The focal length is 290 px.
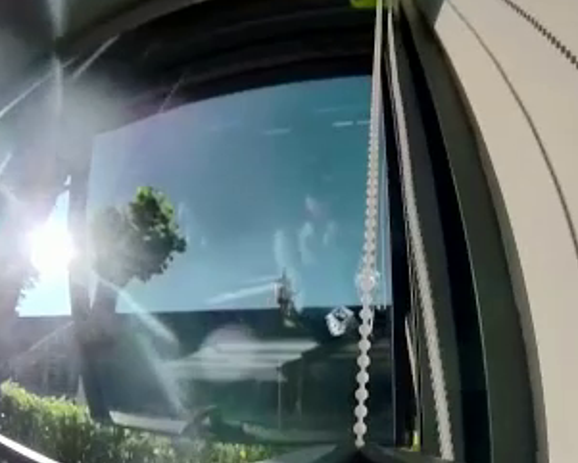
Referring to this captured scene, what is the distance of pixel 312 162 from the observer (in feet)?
1.954

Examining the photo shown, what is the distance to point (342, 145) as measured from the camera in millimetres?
590

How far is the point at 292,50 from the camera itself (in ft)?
1.916

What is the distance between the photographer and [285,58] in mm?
602

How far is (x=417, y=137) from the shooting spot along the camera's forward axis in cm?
31.3

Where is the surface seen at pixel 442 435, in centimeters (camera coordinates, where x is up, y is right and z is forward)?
(-14.5, 10.6, 15.4)

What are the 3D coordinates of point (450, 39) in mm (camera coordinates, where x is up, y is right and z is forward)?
(252, 183, 309)

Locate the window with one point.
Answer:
(250, 191)

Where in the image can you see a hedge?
[104, 448]

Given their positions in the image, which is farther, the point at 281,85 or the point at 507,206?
the point at 281,85

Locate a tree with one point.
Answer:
(143, 229)

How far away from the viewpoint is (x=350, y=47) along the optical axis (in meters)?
0.550

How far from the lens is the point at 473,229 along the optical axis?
20.6 centimetres

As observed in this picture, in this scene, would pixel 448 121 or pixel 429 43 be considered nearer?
pixel 448 121

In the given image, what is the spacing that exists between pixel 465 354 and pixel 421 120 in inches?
10.91

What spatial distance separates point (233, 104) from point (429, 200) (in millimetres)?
578

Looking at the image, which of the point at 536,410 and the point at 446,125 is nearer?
the point at 536,410

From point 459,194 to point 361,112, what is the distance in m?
0.436

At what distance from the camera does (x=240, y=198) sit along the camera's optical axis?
611mm

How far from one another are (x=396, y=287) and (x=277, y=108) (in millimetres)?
467
